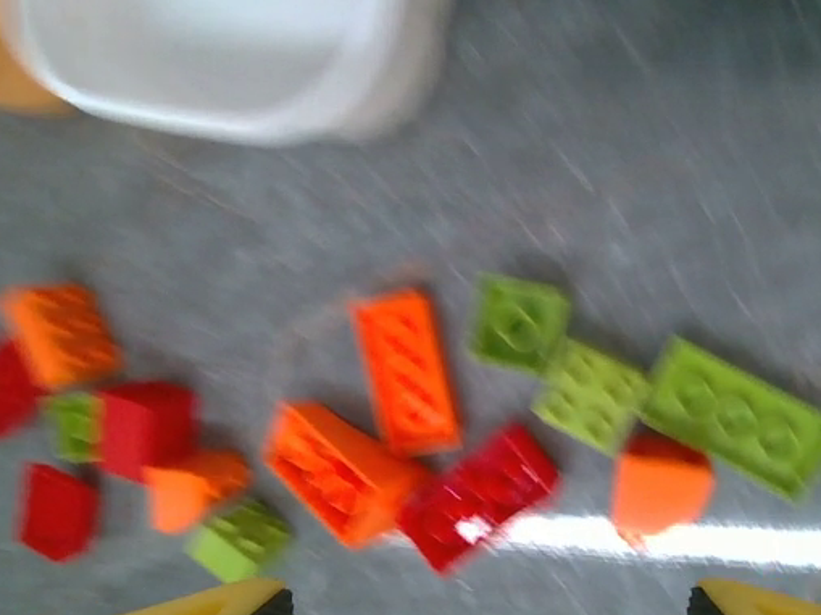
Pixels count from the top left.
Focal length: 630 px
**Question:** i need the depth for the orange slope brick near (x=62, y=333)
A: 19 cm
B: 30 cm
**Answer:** B

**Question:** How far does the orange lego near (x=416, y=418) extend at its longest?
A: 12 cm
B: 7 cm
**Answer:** B

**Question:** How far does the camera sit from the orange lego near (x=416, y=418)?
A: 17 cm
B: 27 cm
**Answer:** B

